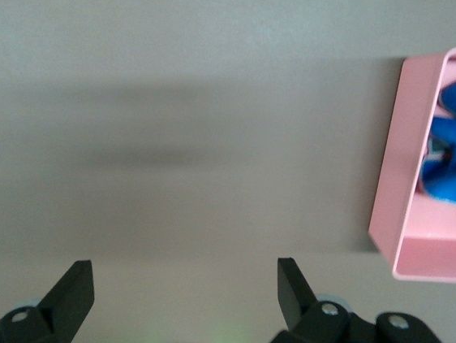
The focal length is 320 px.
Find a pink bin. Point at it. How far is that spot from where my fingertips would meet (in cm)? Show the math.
Where the fingertips would meet: pixel (186, 263), depth ≈ 16.4 cm
Pink bin: pixel (417, 231), depth ≈ 53.7 cm
Ahead = object depth - fingertip depth = 53.7 - 16.4 = 37.3 cm
Right of the fingertips ≈ 37.4 cm
Down from the fingertips ≈ 8.2 cm
Total distance = sqrt(ahead^2 + right^2 + down^2) = sqrt(37.3^2 + 37.4^2 + 8.2^2) = 53.5 cm
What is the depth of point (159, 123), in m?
0.502
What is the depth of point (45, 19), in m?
0.462
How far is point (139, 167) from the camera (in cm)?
52.5
